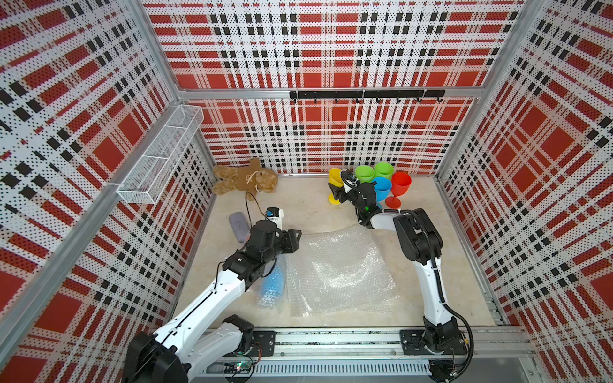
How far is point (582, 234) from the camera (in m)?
0.598
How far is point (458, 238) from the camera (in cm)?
101.4
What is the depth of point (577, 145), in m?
0.606
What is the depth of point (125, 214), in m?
0.684
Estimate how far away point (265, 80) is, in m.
0.890
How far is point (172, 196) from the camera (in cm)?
90.4
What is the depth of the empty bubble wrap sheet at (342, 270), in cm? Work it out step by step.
Real span ≈ 34.5 cm
Edges: (339, 226), (345, 315)
Apparent span = √((345 - 339)² + (315 - 226)²) = 89 px
Focal length ≈ 230 px
Distance = focal length · real span / apparent span = 230 · 34.5 / 89 = 89.2 cm
